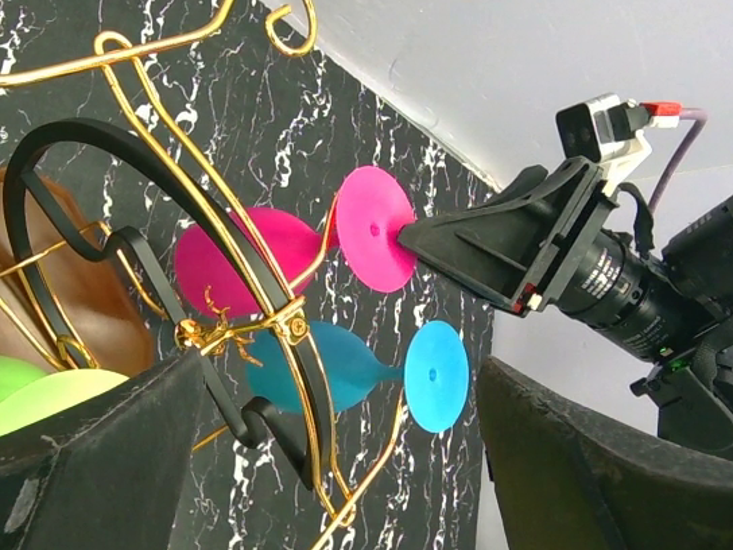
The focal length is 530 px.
The camera sees point (x=694, y=464) at a depth of 2.9 in.
Between point (x=421, y=92) and point (x=287, y=33), the more distant from the lens is point (x=421, y=92).
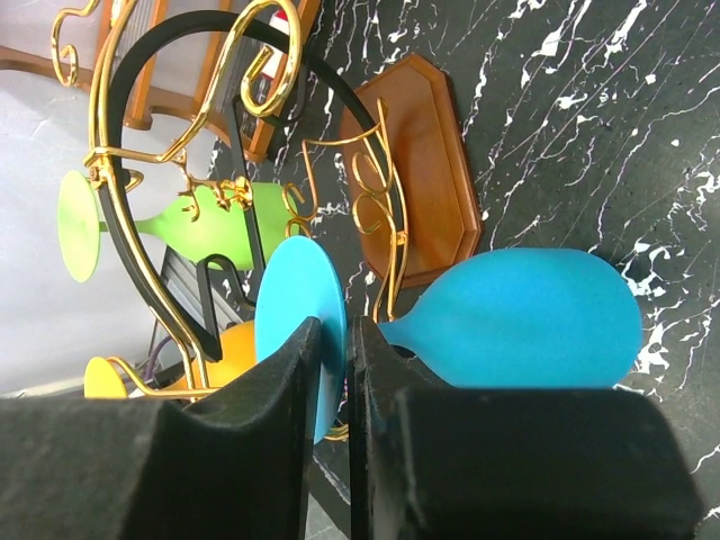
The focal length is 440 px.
The camera sees point (x=154, y=277) at a depth of 8.8 in.
Between point (x=24, y=228) and point (x=676, y=285), the more distant from the lens is point (x=24, y=228).
